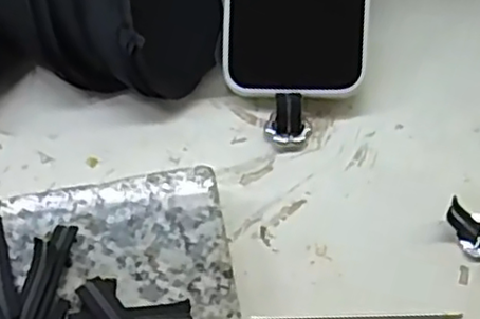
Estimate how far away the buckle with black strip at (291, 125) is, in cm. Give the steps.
Edge pixels: (288, 93), (288, 150)
True span ≈ 3.2 cm
Span in the image = 150 − 93 = 57 px
Focal length ≈ 720 px
Depth = focal length × true span / span in the image = 720 × 3.2 / 57 = 40.4 cm
